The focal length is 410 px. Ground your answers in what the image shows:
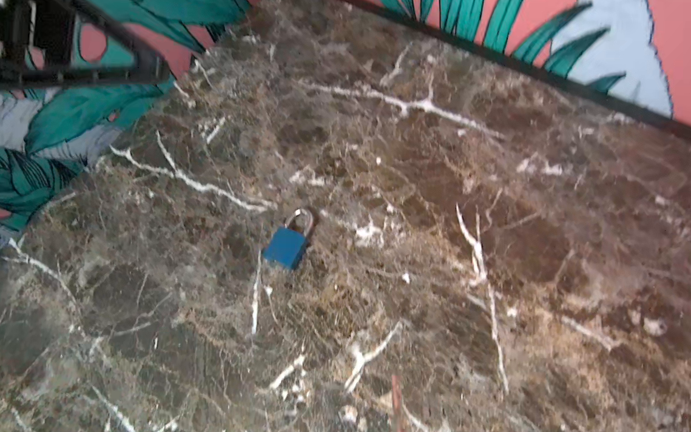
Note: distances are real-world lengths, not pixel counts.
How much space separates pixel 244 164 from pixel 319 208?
12.5cm

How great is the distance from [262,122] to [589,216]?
394mm

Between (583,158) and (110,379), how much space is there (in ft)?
1.680

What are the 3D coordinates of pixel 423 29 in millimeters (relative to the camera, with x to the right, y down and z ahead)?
(106, -227, 542)

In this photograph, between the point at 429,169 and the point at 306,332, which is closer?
the point at 306,332

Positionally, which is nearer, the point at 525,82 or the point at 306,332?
the point at 306,332

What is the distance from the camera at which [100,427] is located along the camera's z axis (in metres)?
0.419

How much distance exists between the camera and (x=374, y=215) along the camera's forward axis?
42.4cm

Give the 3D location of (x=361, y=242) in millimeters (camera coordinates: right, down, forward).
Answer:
(20, 27, 414)

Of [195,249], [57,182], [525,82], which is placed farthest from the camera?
[57,182]

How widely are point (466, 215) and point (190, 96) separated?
428mm

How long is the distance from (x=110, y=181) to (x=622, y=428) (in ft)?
2.043

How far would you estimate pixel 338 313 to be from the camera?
0.386m

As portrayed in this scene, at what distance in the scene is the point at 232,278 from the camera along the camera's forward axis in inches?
17.61

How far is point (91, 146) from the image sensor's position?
66.7 centimetres

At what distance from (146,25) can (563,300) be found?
2.120 ft

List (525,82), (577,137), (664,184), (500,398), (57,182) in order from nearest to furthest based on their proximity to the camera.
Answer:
(500,398)
(664,184)
(577,137)
(525,82)
(57,182)

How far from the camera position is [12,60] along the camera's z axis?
0.227 meters

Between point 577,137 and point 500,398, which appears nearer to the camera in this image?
point 500,398

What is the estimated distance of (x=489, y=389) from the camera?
30.9 centimetres

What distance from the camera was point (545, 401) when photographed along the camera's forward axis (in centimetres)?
29.1

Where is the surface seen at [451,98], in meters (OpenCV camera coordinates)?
(0.123, -0.124, 0.461)

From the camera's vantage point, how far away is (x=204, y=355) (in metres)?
0.416
